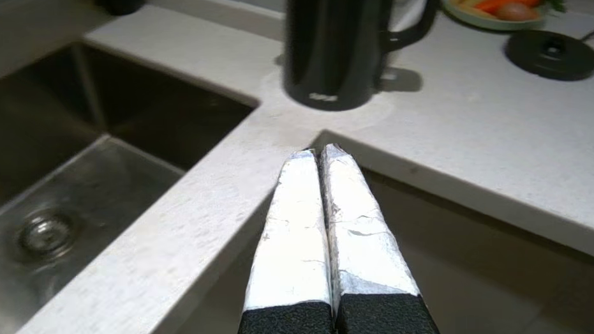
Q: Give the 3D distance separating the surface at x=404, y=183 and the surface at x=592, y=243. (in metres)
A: 0.213
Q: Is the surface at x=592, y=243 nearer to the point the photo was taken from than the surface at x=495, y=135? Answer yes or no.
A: yes
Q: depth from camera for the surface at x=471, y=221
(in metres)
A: 0.531
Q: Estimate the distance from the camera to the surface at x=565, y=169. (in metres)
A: 0.500
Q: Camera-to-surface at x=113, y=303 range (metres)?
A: 0.362
